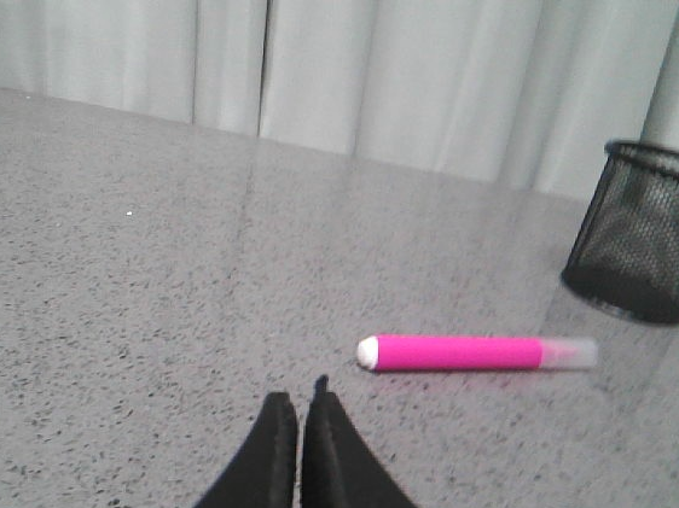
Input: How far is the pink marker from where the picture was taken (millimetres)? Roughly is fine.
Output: Roughly 273mm.
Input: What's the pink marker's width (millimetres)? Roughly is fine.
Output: Roughly 15mm.
